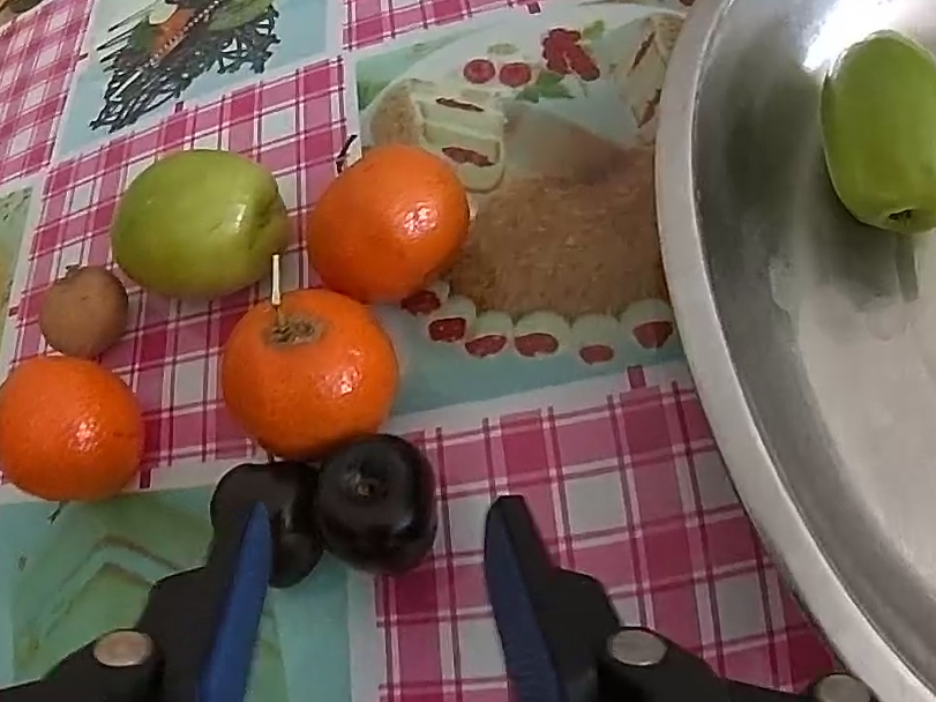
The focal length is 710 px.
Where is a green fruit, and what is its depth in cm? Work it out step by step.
Location: (201, 223)
Opposite edges: (201, 148), (201, 300)
Span in the image = 300 − 148 = 152 px
Physical span ≈ 3.8 cm
Depth = focal length × physical span ÷ span in the image = 710 × 3.8 ÷ 152 = 17.8 cm
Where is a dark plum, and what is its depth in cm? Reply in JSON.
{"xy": [375, 505], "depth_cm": 12.7}
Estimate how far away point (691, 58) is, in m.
0.131
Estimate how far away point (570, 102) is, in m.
0.176
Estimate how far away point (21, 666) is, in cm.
16.3
